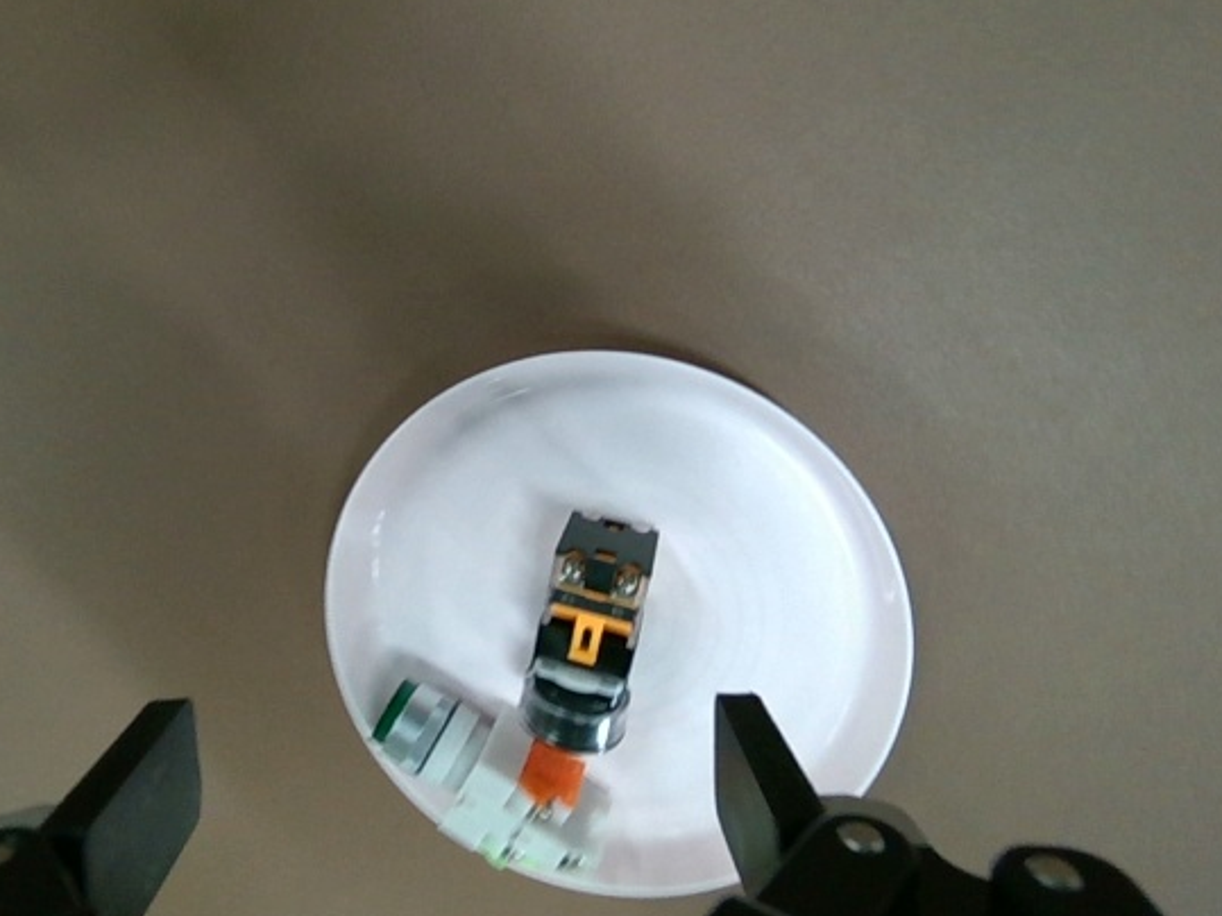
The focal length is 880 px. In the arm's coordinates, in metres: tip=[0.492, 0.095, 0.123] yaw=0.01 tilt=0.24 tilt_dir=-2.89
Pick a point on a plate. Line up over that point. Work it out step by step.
Plate: at (776, 601)
Where the gripper would land: (562, 517)
Gap right in the picture ≈ 0.066 m
Gap up in the picture ≈ -0.025 m
Picture right, in the arm's axes = (cos(yaw), sin(yaw)) = (cos(0.01), sin(0.01)) = (1.000, 0.010)
Picture up, in the arm's axes = (-sin(yaw), cos(yaw)) = (-0.010, 1.000)
Move = gap right × picture right + gap up × picture up = 0.066 × (1.000, 0.010) + (-0.025) × (-0.010, 1.000) = (0.066, -0.024) m
New position = tip + move = (0.492, 0.095) + (0.066, -0.024) = (0.558, 0.071) m
Distance to move = √(0.066² + (-0.024)²) = 0.070 m
Lined up before moving (within 0.02 m)? 0.070 ≥ 0.02, so no
